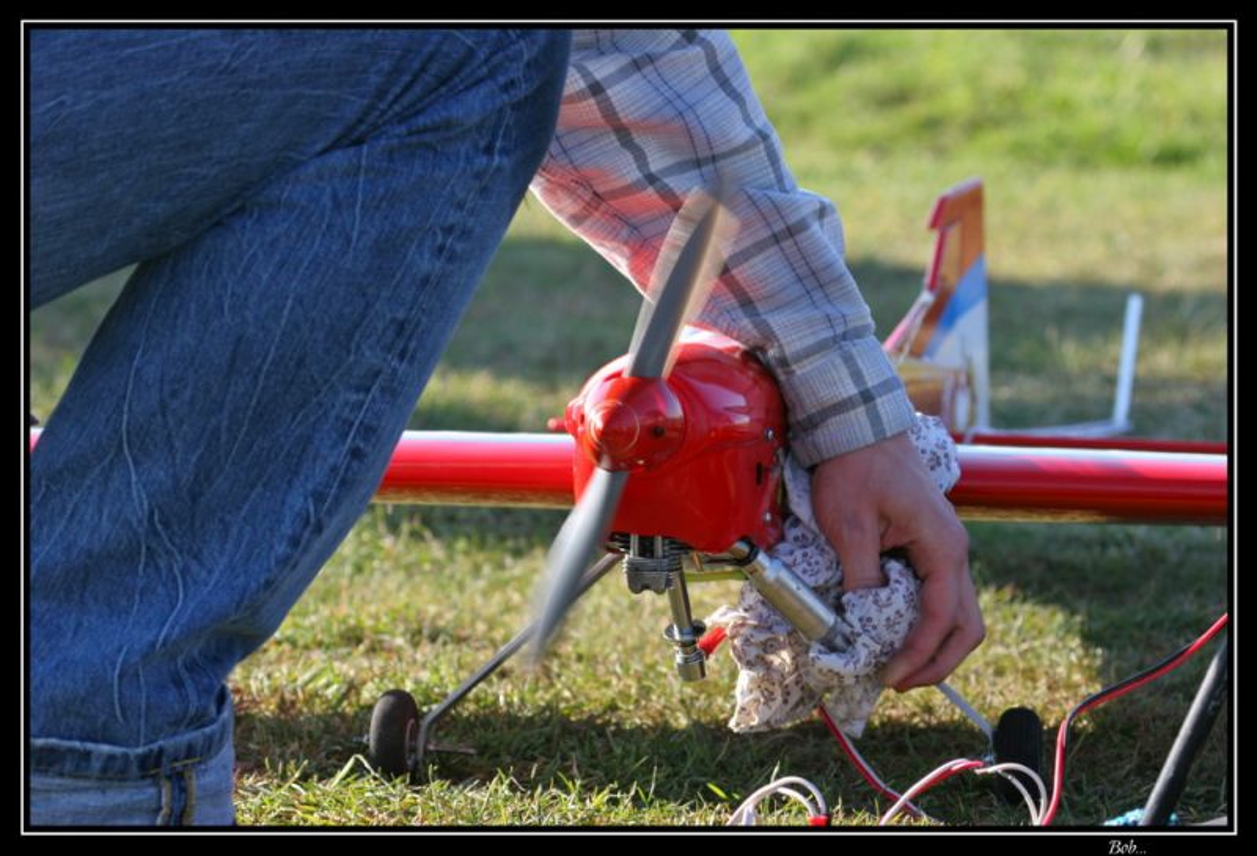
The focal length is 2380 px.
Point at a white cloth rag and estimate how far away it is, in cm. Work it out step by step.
Location: (864, 611)
Edges: (754, 731), (930, 417)
Apparent size = √((930 − 754)² + (731 − 417)²) = 360 px
Physical size ≈ 22.9 cm
Distance = focal length × physical size ÷ apparent size = 2380 × 22.9 ÷ 360 = 151.4 cm
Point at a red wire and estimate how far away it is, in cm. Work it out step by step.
Location: (1110, 698)
Edges: (1042, 823), (1227, 613)
Apparent size = √((1227 − 1042)² + (823 − 613)²) = 280 px
Physical size ≈ 19.0 cm
Distance = focal length × physical size ÷ apparent size = 2380 × 19.0 ÷ 280 = 161.5 cm
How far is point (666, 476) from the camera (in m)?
1.441
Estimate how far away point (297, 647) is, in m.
1.954
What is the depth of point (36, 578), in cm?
116.1
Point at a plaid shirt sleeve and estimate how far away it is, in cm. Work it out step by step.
Location: (778, 237)
Edges: (577, 33), (888, 435)
Apparent size = √((888 − 577)² + (435 − 33)²) = 508 px
Physical size ≈ 30.6 cm
Distance = focal length × physical size ÷ apparent size = 2380 × 30.6 ÷ 508 = 143.4 cm
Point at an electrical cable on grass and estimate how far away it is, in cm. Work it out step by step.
Location: (784, 790)
Edges: (734, 811), (824, 798)
Apparent size = √((824 − 734)² + (811 − 798)²) = 91 px
Physical size ≈ 5.7 cm
Distance = focal length × physical size ÷ apparent size = 2380 × 5.7 ÷ 91 = 149.1 cm
